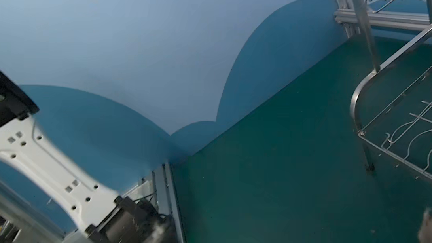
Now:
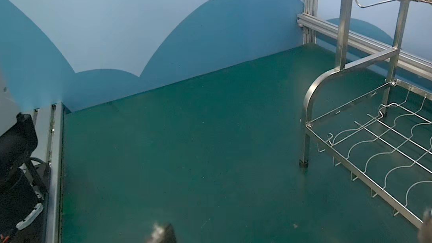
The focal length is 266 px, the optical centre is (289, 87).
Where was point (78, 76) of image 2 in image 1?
[172, 137]
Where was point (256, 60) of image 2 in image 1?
[308, 71]
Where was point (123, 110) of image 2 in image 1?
[211, 154]
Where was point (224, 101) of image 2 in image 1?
[287, 122]
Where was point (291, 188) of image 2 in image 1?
[362, 194]
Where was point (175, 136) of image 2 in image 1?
[253, 167]
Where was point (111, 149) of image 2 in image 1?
[210, 192]
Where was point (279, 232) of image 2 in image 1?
[358, 240]
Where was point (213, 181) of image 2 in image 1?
[292, 202]
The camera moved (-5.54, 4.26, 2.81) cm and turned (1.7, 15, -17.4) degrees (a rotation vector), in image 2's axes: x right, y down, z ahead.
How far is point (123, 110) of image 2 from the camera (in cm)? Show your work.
In image 1: (211, 154)
Lens distortion: small, but non-square pixels can throw off triangulation
Estimated depth ≈ 61.3 cm
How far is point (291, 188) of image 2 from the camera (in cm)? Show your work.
In image 1: (362, 194)
Lens distortion: small, but non-square pixels can throw off triangulation
Estimated depth ≈ 43.0 cm
